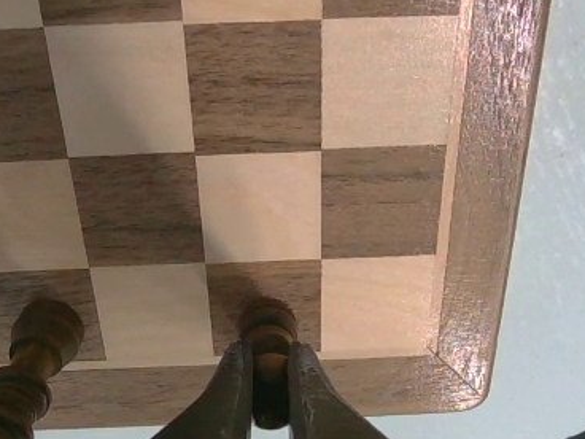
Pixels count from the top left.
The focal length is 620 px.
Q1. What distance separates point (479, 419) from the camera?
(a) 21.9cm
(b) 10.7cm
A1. (a)

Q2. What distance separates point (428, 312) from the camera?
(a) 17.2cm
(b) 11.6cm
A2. (a)

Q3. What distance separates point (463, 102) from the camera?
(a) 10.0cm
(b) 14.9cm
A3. (b)

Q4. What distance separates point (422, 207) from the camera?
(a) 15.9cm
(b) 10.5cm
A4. (a)

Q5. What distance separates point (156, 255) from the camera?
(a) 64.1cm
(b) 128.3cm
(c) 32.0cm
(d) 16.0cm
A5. (d)

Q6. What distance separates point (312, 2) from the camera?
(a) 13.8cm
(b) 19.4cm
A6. (a)

